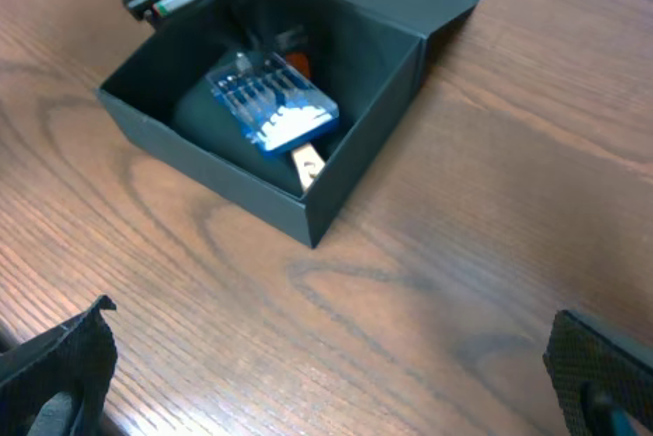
> By how much, and which way, is the small blue packet off to the side of the gripper?
0.037 m left.
> How far should the end effector advance along its axis to be level with the small blue packet?
Estimated 0.300 m.
